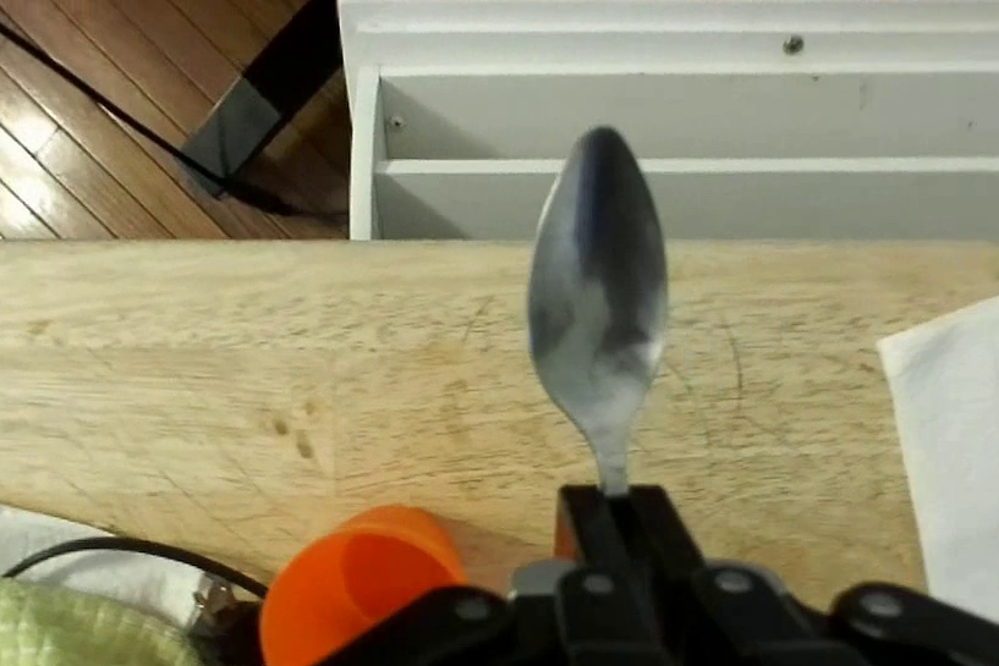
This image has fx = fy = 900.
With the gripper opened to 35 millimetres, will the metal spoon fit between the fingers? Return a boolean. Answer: True
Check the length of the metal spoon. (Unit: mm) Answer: Physically, the metal spoon is about 62 millimetres in length.
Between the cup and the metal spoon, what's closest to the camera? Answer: Of the metal spoon and the cup, the one nearer the lens is the metal spoon.
